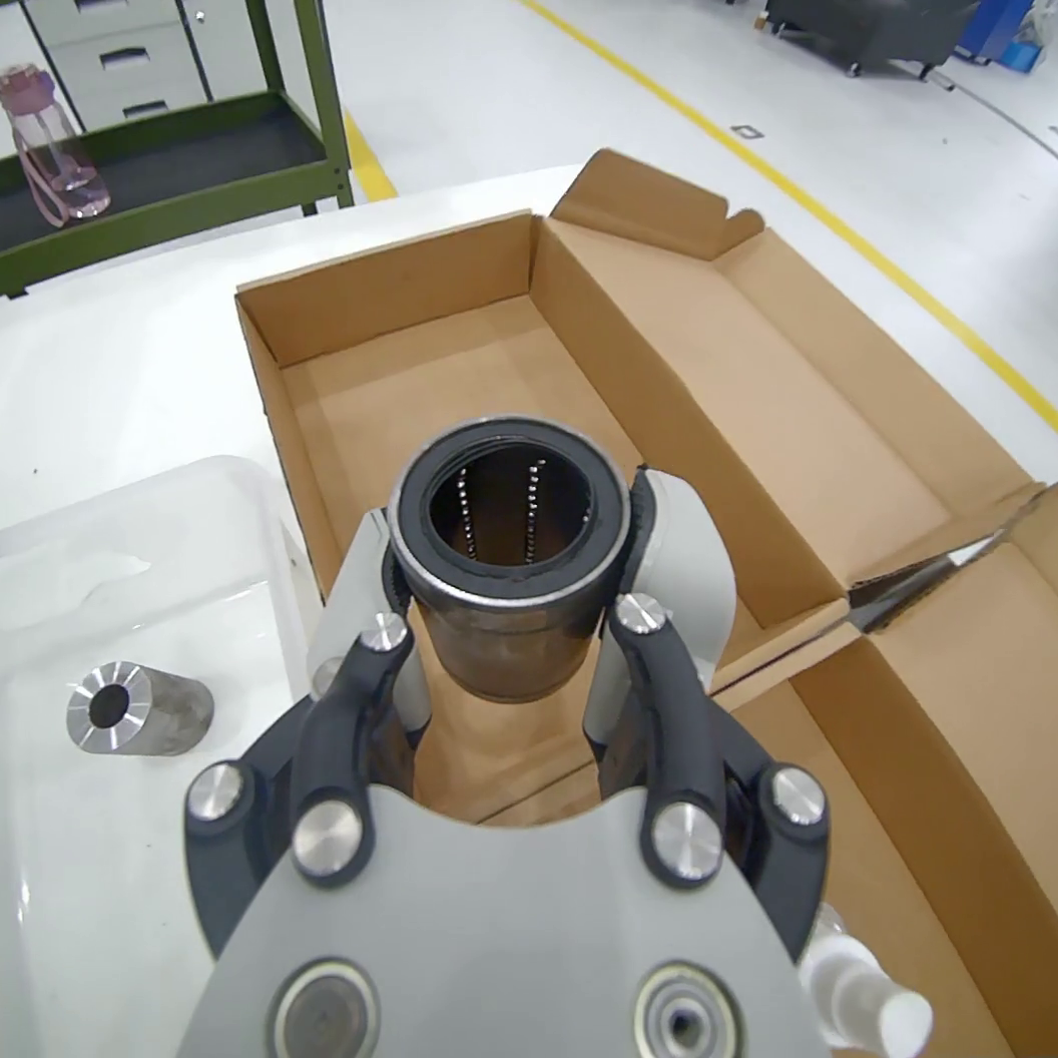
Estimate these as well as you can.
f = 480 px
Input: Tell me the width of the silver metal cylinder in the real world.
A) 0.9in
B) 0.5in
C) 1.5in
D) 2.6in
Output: C) 1.5in
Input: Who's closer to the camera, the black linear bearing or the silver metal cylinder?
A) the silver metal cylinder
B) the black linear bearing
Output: B) the black linear bearing
